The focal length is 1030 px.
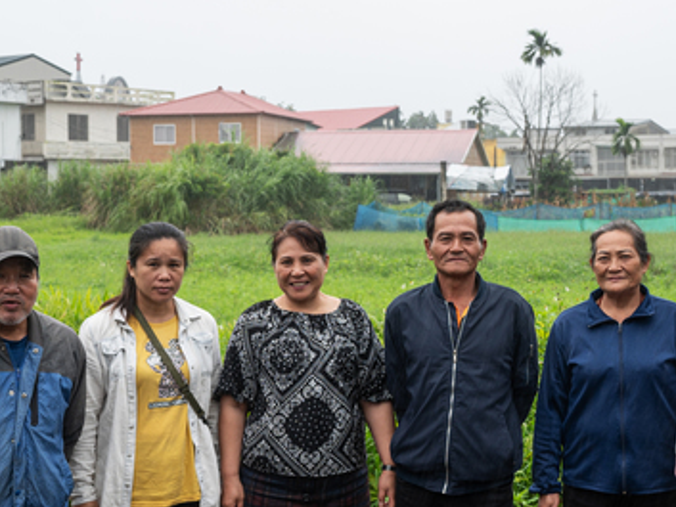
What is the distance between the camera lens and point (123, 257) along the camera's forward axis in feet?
65.4

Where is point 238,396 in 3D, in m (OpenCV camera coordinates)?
(-0.36, 0.53, 3.81)

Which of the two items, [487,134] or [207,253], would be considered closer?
[207,253]

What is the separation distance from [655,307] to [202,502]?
1.83 metres

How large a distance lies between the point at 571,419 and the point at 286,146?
142 feet

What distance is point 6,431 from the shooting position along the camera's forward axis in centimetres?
340

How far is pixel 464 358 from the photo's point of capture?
3709 mm

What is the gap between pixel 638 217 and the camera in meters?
36.4

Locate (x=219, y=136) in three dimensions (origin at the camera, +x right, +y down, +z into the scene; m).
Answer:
(-5.05, -5.01, 45.24)

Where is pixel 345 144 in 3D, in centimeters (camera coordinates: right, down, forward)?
(40, -496, 4728)

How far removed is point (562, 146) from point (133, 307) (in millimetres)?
67698

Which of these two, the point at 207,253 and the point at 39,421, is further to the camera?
the point at 207,253

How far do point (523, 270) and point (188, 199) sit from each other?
1457 cm

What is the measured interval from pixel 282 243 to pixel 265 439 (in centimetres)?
72

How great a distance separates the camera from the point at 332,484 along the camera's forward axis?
3735mm

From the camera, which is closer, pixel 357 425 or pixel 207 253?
pixel 357 425

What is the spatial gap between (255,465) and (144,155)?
43565mm

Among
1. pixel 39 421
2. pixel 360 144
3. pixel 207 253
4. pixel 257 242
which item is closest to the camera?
pixel 39 421

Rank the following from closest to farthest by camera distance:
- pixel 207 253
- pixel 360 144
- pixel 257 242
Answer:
pixel 207 253
pixel 257 242
pixel 360 144

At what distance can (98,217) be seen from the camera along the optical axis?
96.4 feet

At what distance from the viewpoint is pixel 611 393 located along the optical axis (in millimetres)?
3679

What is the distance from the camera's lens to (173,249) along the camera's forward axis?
12.5 ft

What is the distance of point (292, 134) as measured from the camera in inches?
1894
